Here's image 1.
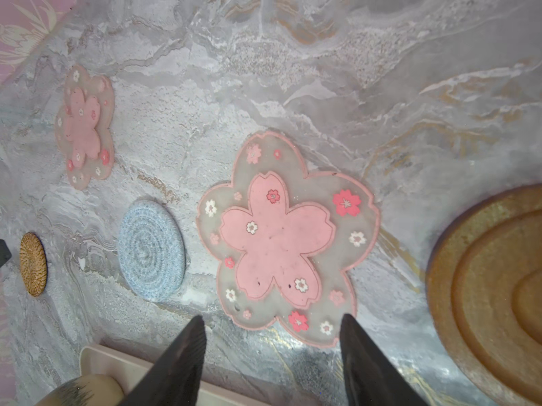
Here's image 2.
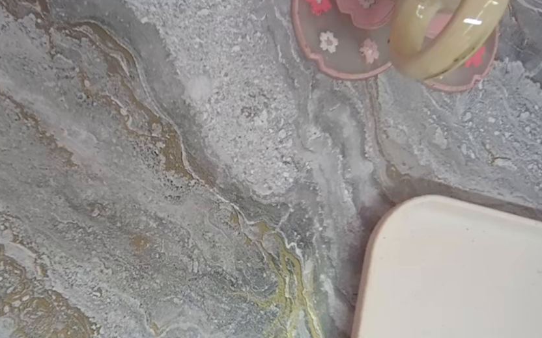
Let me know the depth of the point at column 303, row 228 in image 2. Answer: approx. 22.7 centimeters
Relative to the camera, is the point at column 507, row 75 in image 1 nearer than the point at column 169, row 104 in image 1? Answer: yes
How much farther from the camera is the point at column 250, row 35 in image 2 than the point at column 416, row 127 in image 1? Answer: 9.8 centimeters
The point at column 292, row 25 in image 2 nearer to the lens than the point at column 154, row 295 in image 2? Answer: no
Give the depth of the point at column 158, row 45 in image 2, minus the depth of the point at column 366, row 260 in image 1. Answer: 6.3 centimeters
